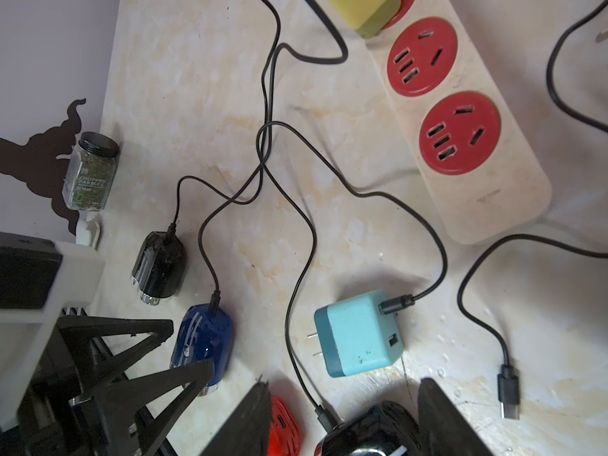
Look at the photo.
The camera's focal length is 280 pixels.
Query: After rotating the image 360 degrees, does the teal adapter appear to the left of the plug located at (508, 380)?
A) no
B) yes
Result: B
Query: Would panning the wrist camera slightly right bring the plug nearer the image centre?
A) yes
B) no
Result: A
